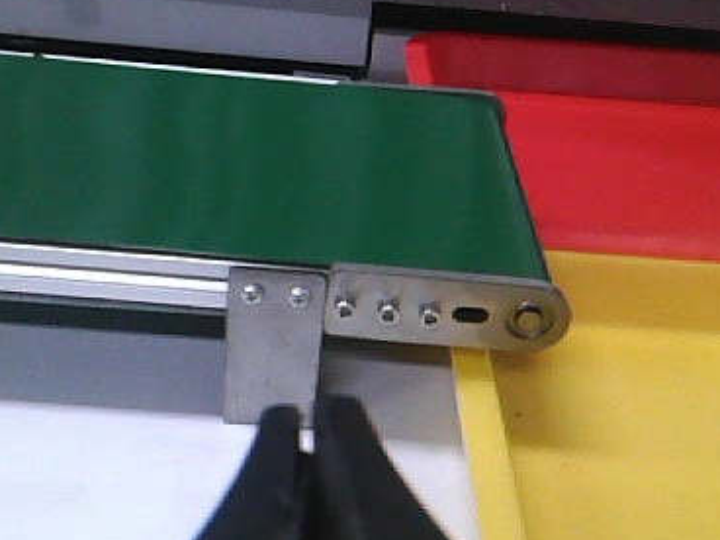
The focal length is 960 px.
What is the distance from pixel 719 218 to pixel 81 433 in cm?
34.2

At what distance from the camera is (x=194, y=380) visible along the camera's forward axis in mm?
372

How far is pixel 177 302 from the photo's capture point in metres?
0.33

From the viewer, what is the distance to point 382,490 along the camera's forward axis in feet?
0.30

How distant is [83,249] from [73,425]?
2.77 inches

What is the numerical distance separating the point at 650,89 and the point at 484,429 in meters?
0.37

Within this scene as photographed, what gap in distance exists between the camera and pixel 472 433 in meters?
0.33

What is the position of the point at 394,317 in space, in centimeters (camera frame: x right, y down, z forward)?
(1.1, 1.6, 32.4)

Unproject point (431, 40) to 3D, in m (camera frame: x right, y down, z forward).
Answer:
(0.045, -0.146, 0.607)

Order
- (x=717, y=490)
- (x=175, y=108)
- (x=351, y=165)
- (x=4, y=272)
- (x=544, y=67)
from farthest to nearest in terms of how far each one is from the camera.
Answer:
(x=544, y=67) → (x=175, y=108) → (x=351, y=165) → (x=717, y=490) → (x=4, y=272)

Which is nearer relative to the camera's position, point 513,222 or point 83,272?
point 83,272

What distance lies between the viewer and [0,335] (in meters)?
0.38

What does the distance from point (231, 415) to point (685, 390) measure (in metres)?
0.18

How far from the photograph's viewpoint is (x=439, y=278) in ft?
1.05

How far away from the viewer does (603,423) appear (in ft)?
1.22

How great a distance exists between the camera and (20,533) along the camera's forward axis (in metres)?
0.31

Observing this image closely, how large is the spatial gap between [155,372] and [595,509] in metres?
0.17

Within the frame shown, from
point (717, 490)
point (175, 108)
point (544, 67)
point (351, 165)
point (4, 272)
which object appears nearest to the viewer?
point (4, 272)

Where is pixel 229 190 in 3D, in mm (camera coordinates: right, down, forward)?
(-49, -30, 356)

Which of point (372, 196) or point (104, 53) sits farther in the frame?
point (104, 53)

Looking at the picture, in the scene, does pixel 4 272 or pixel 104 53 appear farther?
pixel 104 53

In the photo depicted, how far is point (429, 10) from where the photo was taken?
606mm

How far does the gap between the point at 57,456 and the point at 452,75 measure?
0.38 m
